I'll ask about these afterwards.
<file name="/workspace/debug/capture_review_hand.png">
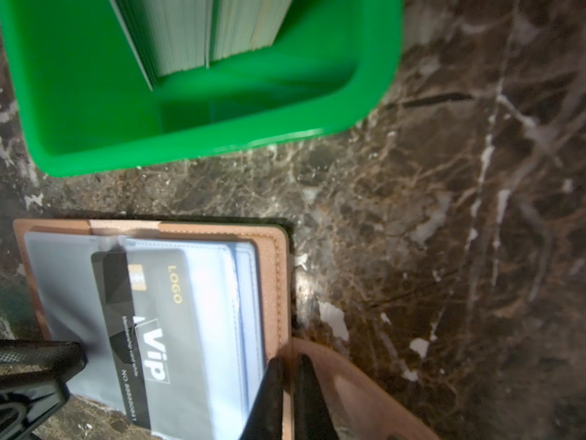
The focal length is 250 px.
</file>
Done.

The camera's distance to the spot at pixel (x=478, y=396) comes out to 0.077 m.
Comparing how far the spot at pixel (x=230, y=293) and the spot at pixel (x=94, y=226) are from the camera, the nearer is the spot at pixel (x=230, y=293).
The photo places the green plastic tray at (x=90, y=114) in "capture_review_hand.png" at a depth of 0.077 m.
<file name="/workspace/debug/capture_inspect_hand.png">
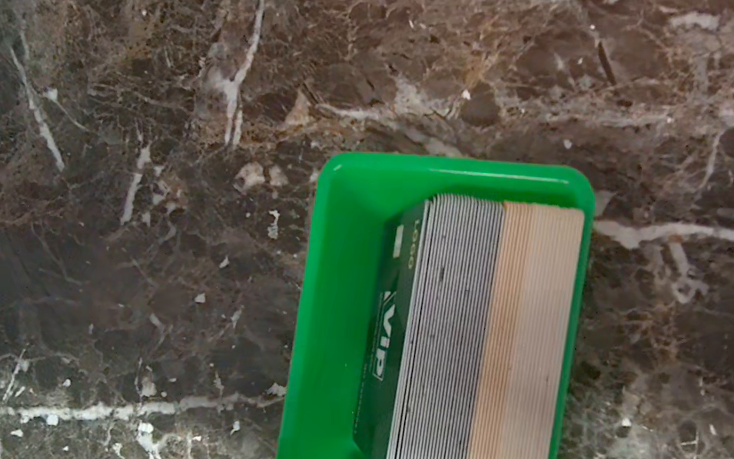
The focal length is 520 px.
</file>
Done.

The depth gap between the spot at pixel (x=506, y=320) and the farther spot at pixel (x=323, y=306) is 0.040 m.
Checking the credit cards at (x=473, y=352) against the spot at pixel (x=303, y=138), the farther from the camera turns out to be the spot at pixel (x=303, y=138).
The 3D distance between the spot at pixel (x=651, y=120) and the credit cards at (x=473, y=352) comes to 0.105 m.
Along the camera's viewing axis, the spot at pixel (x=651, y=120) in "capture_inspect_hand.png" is 0.182 m out.
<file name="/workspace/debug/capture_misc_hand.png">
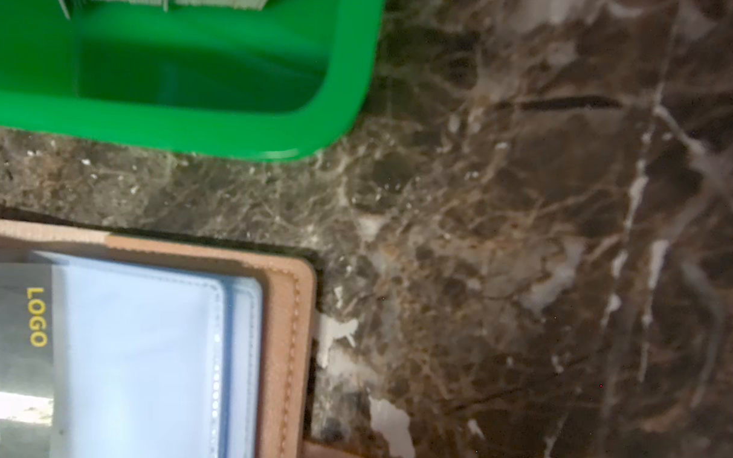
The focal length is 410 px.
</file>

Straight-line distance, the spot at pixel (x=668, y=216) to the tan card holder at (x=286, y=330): 0.077 m.
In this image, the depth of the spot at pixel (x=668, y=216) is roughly 0.085 m.
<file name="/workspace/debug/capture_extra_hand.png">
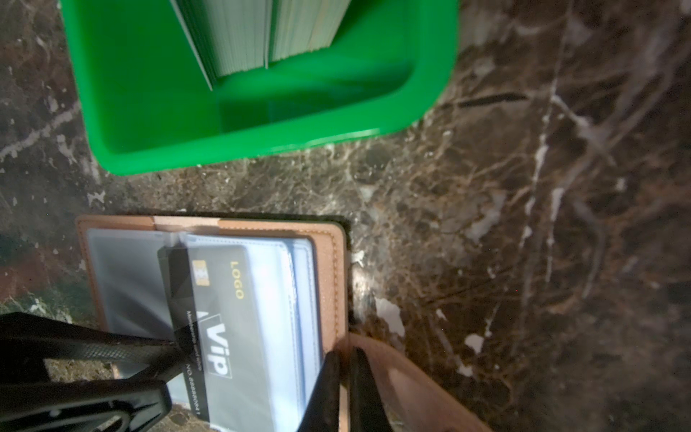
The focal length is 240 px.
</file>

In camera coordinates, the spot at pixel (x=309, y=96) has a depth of 0.086 m.
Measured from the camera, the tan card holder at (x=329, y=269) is 0.089 m away.
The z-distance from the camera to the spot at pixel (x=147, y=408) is 0.098 m.
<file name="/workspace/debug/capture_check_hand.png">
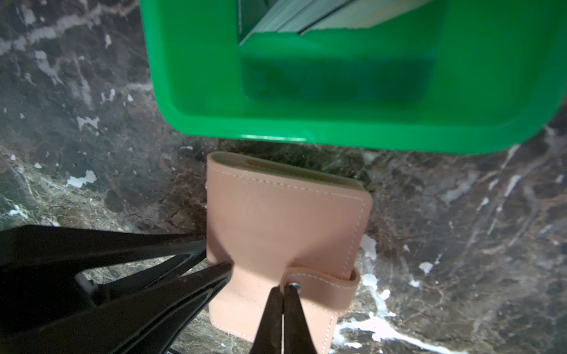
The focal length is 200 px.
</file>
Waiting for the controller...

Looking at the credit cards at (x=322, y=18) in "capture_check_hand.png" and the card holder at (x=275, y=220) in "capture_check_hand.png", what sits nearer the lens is the credit cards.
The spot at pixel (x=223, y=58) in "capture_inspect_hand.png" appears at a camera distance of 0.280 m.
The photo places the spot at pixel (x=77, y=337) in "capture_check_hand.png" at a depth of 0.060 m.
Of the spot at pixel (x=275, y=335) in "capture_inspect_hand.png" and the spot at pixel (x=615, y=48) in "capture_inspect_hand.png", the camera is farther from the spot at pixel (x=275, y=335) in "capture_inspect_hand.png".
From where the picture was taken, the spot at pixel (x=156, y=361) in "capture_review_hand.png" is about 0.109 m away.
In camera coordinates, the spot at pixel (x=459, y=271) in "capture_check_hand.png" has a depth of 0.093 m.
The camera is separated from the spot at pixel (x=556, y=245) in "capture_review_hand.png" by 0.066 m.
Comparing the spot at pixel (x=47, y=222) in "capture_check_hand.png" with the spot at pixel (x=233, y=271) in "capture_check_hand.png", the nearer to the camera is the spot at pixel (x=233, y=271) in "capture_check_hand.png".
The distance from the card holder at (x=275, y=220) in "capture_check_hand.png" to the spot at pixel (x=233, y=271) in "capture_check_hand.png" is 0.041 m.
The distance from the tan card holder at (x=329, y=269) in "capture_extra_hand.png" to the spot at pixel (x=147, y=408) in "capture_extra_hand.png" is 0.093 m.
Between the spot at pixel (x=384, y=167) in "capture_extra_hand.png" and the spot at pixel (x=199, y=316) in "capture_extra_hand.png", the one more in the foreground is the spot at pixel (x=384, y=167) in "capture_extra_hand.png".
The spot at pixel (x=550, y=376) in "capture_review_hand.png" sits 0.070 m from the camera.
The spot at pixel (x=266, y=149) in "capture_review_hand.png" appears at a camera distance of 0.088 m.
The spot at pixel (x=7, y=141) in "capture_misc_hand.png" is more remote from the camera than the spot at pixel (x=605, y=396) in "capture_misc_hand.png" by 0.023 m.
